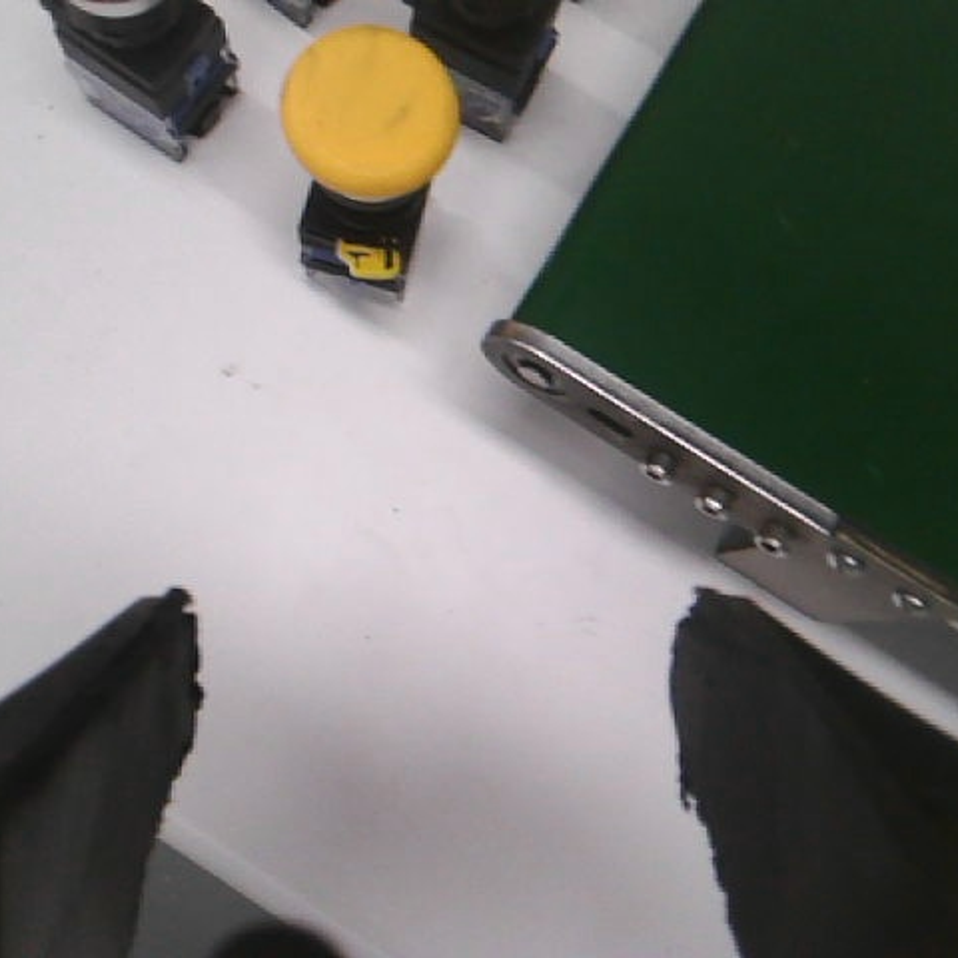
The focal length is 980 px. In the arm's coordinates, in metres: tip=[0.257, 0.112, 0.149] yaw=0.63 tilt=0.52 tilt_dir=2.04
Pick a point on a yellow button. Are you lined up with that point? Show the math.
Yellow button: at (368, 98)
Spot straight below the gripper: (367, 647)
Offset right in the image ≈ -0.009 m
Offset up in the image ≈ 0.119 m
Image right, in the arm's axes = (cos(yaw), sin(yaw)) = (cos(0.63), sin(0.63)) = (0.808, 0.589)
Image up, in the arm's axes = (-sin(yaw), cos(yaw)) = (-0.589, 0.808)
Move = offset right × image right + offset up × image up = -0.009 × (0.808, 0.589) + 0.119 × (-0.589, 0.808) = (-0.077, 0.091) m
New position = tip + move = (0.257, 0.112) + (-0.077, 0.091) = (0.180, 0.203) m
Distance to move = √((-0.077)² + 0.091²) = 0.119 m
Lined up (within 0.02 m)? 0.119 ≥ 0.02, so no
